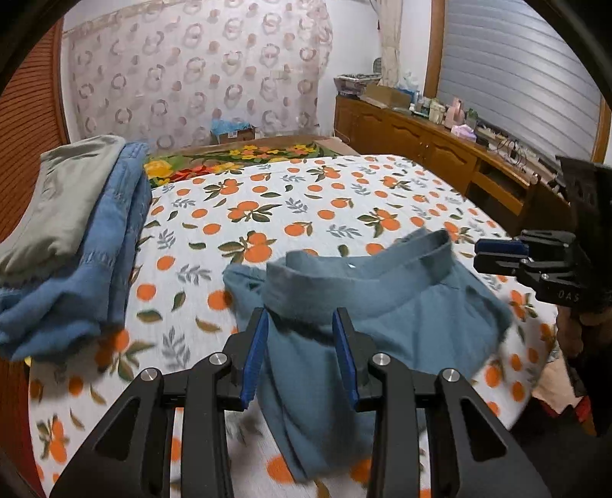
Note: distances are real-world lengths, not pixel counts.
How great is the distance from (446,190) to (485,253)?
272 mm

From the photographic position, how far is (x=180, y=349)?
0.488ft

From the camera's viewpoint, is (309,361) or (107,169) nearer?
(309,361)

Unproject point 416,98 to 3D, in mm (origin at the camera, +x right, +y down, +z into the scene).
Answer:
(939, -1280, 1399)

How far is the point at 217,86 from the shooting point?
1.443 metres

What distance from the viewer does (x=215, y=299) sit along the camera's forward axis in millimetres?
184

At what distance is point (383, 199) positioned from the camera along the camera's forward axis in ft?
1.024

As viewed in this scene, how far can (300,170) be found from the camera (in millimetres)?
360

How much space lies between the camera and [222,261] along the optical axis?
216 millimetres

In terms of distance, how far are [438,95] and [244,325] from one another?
210.8 cm

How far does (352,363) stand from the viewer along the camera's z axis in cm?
7.6

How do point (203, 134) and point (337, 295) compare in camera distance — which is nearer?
point (337, 295)

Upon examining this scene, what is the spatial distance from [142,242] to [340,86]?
89.39 inches

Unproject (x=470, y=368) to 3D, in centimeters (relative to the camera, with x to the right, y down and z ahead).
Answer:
(13.4, 8.6, 13.4)

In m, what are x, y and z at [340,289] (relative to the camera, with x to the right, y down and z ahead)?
(0.028, 0.021, 0.156)

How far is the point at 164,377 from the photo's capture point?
0.221 ft

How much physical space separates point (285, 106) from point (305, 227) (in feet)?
6.482

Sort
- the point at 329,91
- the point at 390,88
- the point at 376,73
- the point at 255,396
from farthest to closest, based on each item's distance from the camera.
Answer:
the point at 329,91
the point at 376,73
the point at 390,88
the point at 255,396

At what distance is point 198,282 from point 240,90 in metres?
1.973

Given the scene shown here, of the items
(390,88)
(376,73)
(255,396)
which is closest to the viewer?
(255,396)

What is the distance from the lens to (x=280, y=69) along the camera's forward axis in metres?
1.507

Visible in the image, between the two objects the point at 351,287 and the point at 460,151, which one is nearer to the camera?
the point at 351,287

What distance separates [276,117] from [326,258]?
6.624 ft
